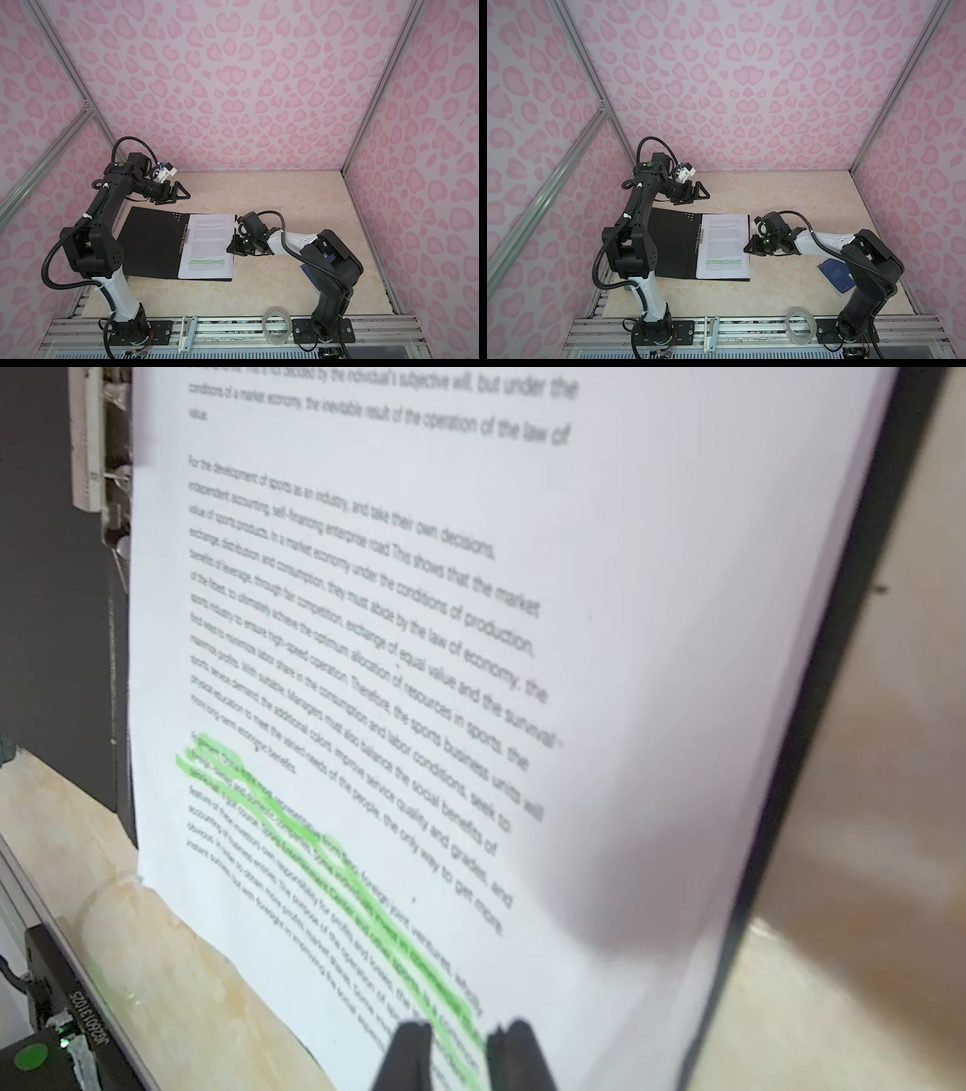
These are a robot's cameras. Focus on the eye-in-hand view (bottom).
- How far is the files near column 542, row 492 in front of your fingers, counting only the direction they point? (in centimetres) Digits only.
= 5.4
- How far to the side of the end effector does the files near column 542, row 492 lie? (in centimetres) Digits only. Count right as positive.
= +1.6
